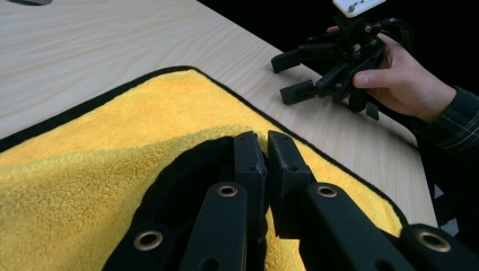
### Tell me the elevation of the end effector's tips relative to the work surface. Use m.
0.084

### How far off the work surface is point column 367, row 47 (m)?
0.094

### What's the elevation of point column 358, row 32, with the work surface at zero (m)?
0.103

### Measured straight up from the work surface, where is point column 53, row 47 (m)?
0.000

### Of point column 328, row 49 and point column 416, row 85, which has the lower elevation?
point column 328, row 49

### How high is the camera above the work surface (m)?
0.160

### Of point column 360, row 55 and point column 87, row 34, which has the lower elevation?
point column 87, row 34

